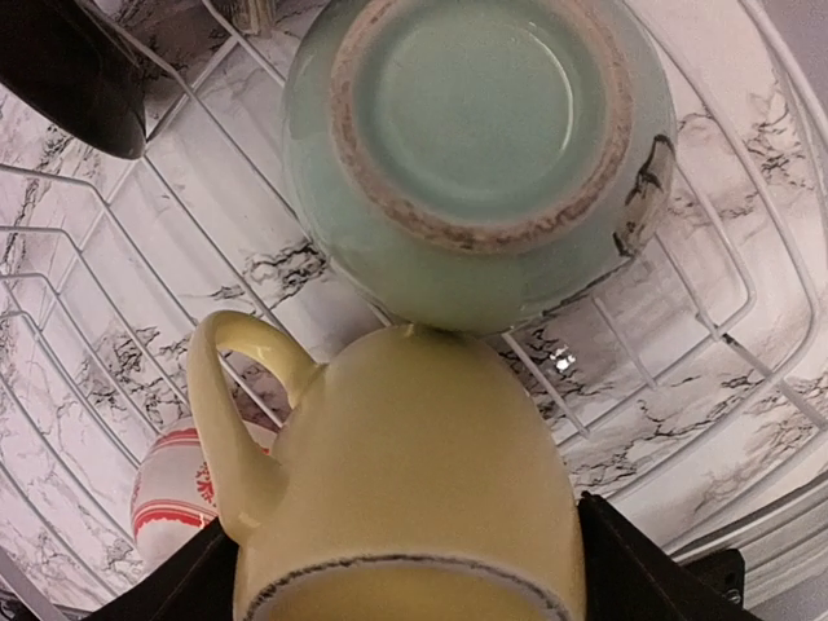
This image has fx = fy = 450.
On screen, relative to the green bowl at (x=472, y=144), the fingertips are lower.
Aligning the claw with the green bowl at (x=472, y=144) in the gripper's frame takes 1.1 cm to the right and 8.1 cm up.
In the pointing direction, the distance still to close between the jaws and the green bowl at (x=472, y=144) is 1.5 cm.
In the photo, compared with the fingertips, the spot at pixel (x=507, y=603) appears lower.
